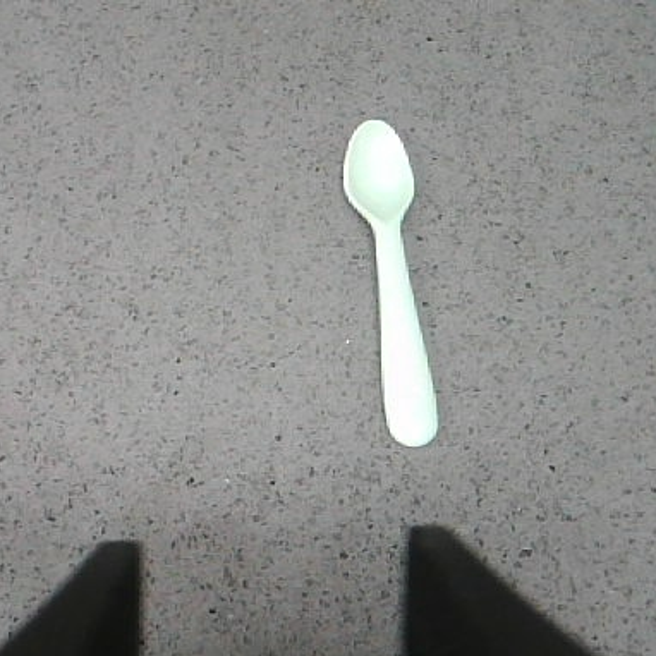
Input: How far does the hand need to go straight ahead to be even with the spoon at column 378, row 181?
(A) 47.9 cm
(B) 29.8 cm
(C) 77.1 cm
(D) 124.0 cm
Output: (B)
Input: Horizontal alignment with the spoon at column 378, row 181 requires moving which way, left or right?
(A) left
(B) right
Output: (B)
